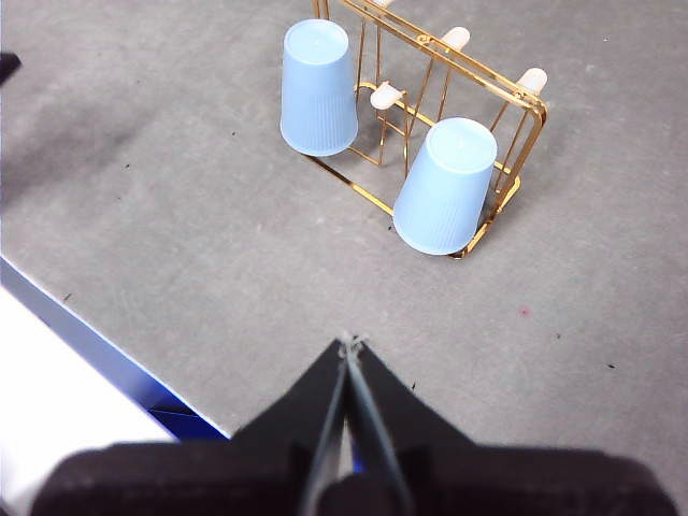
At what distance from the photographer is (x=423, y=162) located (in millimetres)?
386

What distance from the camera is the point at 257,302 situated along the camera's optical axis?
476 mm

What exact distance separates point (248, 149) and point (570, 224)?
1.177 ft

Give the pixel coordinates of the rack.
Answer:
[430,97]

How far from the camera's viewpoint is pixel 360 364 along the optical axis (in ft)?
0.368

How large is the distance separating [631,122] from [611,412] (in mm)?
336

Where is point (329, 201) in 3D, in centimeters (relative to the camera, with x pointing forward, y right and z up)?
(52.3, -2.5, 6.0)

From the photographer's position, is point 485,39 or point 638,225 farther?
point 485,39

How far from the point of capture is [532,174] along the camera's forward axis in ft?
1.762

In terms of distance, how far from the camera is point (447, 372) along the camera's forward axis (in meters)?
0.449

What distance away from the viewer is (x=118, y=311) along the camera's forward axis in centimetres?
46.9

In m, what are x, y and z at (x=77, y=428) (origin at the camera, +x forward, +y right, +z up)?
(0.431, -0.243, -0.152)

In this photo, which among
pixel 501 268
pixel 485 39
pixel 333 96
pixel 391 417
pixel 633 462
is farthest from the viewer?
pixel 485 39

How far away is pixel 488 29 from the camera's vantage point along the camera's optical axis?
62.7 centimetres

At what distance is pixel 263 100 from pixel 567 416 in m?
0.465

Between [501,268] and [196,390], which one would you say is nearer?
[196,390]

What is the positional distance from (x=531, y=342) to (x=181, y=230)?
14.46 inches

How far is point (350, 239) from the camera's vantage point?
50.5 centimetres
